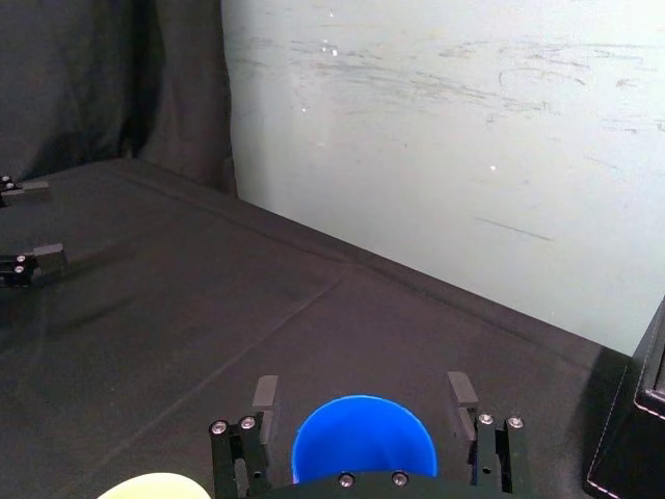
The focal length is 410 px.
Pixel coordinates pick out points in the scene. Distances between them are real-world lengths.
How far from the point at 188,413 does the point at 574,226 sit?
0.552 meters

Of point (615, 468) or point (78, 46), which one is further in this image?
point (78, 46)

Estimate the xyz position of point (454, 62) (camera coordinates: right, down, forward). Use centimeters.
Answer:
(17.4, -28.4, 59.8)

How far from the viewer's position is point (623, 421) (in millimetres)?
220

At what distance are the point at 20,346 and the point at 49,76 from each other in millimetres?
503

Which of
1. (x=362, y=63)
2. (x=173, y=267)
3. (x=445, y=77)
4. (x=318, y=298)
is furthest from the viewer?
(x=362, y=63)

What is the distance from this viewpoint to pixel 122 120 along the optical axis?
0.750 metres

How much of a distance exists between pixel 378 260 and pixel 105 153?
595 millimetres

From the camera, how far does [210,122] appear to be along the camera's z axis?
803 mm

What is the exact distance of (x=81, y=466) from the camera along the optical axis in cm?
27.1

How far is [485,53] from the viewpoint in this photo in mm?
565

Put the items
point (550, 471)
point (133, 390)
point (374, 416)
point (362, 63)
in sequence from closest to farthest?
point (374, 416) → point (550, 471) → point (133, 390) → point (362, 63)

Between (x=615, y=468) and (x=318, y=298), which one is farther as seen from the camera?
(x=318, y=298)

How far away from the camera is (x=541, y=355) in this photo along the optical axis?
1.159 ft

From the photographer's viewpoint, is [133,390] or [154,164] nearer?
[133,390]

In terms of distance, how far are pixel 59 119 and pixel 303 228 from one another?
1.601 ft

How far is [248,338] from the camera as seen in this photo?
0.373 m

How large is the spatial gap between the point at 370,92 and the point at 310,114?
160 mm

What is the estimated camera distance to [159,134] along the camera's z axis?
80.8 centimetres

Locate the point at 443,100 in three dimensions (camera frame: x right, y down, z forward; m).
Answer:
(0.165, -0.242, 0.632)

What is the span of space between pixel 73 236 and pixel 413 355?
1.511ft

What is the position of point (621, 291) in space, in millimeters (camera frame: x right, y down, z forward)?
(404, 50, 574)

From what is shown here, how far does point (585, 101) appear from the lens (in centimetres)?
51.2
